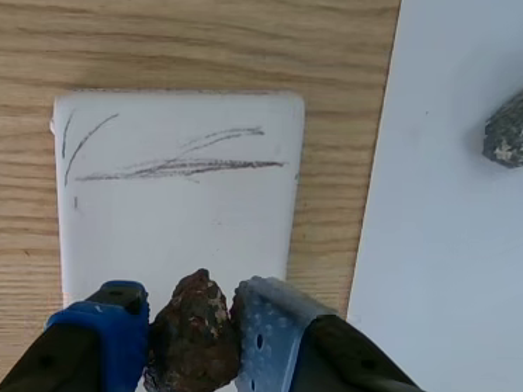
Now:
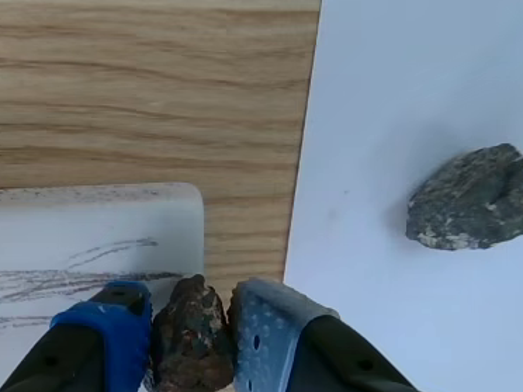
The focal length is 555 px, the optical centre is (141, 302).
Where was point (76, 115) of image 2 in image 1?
[204, 31]
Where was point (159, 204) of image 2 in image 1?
[268, 100]
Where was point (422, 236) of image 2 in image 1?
[498, 151]
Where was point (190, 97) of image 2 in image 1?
[297, 20]
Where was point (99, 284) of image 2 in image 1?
[213, 167]
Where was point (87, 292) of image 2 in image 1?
[203, 174]
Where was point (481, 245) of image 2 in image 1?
out of view
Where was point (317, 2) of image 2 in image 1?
out of view
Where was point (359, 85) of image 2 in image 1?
[442, 14]
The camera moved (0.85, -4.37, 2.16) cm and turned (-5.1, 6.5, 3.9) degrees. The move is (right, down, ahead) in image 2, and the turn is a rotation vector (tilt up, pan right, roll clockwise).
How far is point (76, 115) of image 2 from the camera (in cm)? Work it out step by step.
Match in image 1: (204, 31)
Lens distortion: small
Corrected for the turn = (204, 31) rotated by (5.1, -6.5, -3.9) degrees = (121, -33)
Parallax in y = -33 − 115 = -148 px
Pixels from centre = -33 − 302 = -335 px
Depth = (focal length × move down − pixels from centre × move ahead) ÷ parallax = (555 × (-4.37) − (-335) × 2.16) ÷ (-148) = (-2425.35 − (-723.6)) ÷ (-148) = -1701.75 ÷ (-148) = 11.5 cm
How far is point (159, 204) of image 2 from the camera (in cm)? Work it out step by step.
Match in image 1: (268, 100)
Lens distortion: small
Corrected for the turn = (268, 100) rotated by (5.1, -6.5, -3.9) degrees = (191, 40)
Parallax in y = 40 − 204 = -164 px
Pixels from centre = 40 − 302 = -262 px
Depth = (focal length × move down − pixels from centre × move ahead) ÷ parallax = (555 × (-4.37) − (-262) × 2.16) ÷ (-164) = (-2425.35 − (-565.92)) ÷ (-164) = -1859.43 ÷ (-164) = 11.3 cm
